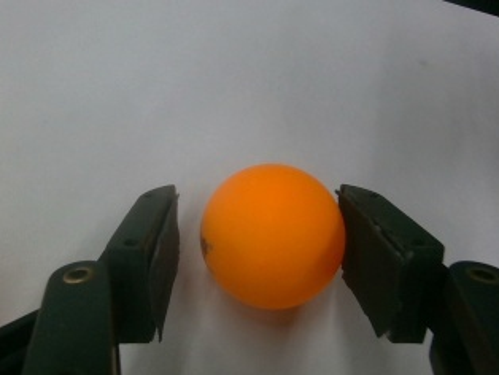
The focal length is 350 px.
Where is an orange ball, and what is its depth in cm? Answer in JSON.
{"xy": [272, 223], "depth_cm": 7.2}
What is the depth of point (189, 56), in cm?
17.4
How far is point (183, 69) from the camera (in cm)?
16.8
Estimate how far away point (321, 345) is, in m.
0.103
